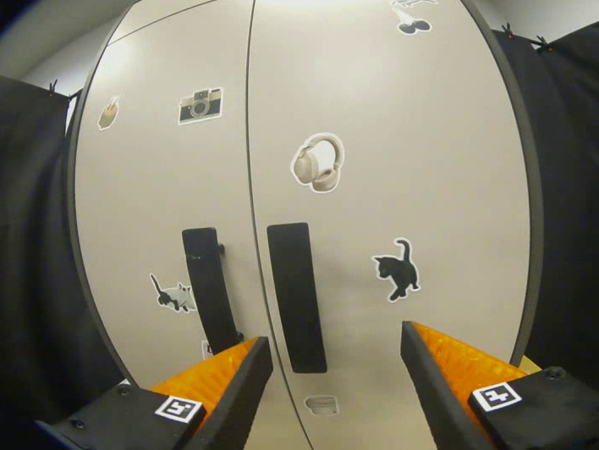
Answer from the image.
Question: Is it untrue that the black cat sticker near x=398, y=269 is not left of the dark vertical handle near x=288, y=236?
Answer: no

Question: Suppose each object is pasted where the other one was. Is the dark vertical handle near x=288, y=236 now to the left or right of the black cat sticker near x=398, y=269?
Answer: right

